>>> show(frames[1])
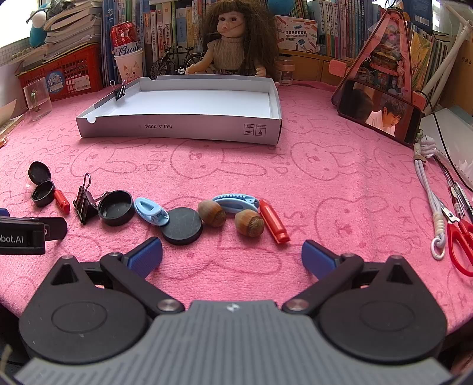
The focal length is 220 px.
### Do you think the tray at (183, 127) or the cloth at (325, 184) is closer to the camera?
The cloth is nearer.

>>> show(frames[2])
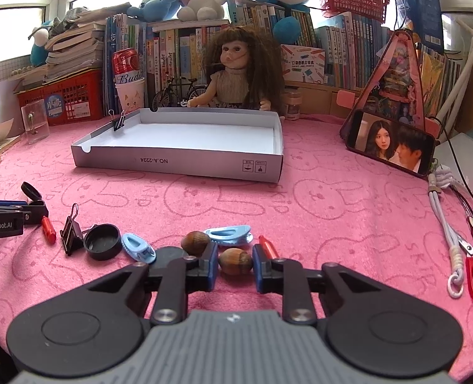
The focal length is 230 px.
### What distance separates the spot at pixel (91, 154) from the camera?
It's about 27.6 cm away.

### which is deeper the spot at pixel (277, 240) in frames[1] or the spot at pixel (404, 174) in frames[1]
It would be the spot at pixel (404, 174) in frames[1].

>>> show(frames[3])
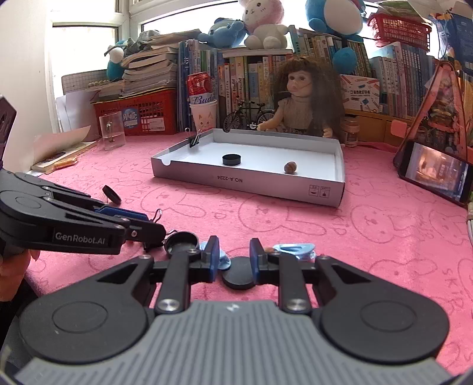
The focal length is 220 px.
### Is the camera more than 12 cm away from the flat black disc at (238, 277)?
Yep.

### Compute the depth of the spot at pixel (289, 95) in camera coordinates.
Looks like 49.6 cm.

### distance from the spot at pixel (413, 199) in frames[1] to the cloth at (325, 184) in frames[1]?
Looks like 12.5 cm.

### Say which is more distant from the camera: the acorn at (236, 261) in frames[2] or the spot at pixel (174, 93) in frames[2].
Farther: the spot at pixel (174, 93) in frames[2]

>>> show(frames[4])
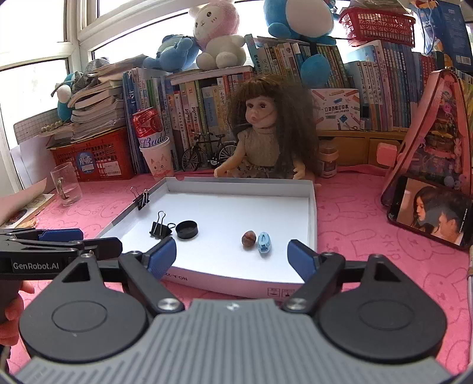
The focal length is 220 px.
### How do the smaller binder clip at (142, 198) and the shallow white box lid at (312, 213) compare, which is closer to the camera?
Looks like the shallow white box lid.

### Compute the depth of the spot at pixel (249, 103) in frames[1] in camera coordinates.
37.2 cm.

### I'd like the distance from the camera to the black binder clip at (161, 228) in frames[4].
Maybe 31.7 cm.

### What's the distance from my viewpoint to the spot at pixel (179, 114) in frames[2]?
Its depth is about 45.8 cm.

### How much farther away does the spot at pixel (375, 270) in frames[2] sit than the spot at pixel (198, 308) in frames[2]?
Approximately 2.5 cm.

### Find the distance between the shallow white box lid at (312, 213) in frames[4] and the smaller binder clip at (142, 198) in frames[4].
About 28.9 cm apart.

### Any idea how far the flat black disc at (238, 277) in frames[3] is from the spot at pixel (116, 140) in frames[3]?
It comes to 56.1 cm.

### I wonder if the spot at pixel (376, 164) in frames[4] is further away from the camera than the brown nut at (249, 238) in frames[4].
Yep.

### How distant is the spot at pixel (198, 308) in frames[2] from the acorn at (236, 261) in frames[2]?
About 4.0 cm apart.

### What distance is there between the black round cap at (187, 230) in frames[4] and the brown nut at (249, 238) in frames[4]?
It comes to 9.9 cm.

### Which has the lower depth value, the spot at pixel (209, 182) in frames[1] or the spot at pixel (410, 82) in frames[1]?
The spot at pixel (209, 182) in frames[1] is closest.

